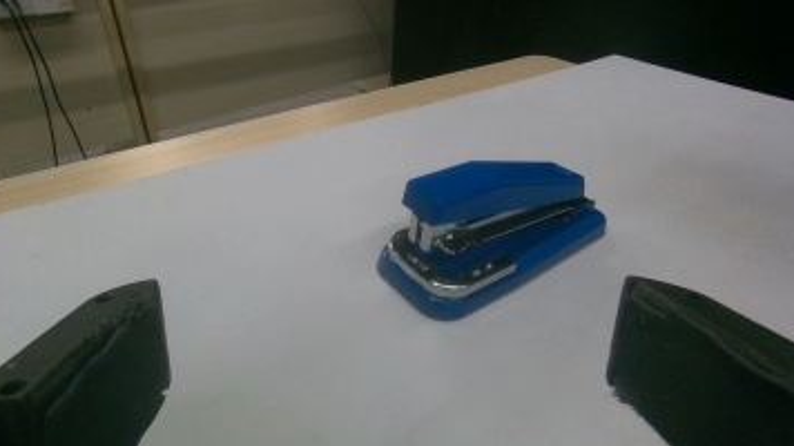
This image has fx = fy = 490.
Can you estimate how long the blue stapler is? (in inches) 4.5
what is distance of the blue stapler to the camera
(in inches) 9.7
